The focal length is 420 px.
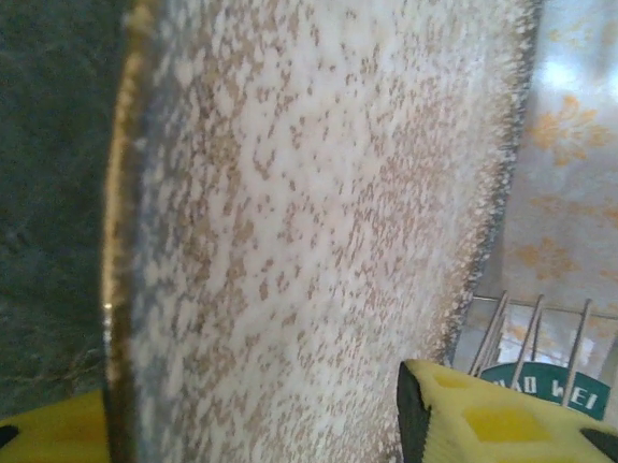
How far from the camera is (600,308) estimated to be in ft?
1.345

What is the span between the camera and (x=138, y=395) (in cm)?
7.4

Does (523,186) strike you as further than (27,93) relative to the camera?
Yes

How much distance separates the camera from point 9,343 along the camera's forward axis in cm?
7.3

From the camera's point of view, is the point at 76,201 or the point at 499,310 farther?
the point at 499,310

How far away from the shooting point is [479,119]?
25.0cm

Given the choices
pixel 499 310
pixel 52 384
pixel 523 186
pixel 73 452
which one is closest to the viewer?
pixel 73 452

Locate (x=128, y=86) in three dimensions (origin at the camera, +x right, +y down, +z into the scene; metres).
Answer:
(-0.034, -0.028, 0.078)

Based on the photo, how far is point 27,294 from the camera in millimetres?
73

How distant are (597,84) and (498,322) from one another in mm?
173

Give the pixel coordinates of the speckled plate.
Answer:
[322, 237]

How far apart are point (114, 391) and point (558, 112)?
0.325 m

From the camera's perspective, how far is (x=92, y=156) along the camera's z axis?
7.6 cm

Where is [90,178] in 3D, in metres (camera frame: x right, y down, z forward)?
(-0.041, -0.010, 0.077)

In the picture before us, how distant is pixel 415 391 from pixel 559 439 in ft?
0.080

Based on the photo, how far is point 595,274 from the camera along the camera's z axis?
0.382 meters

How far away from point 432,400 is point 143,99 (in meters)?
0.077

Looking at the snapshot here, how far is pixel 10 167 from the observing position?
0.217 ft
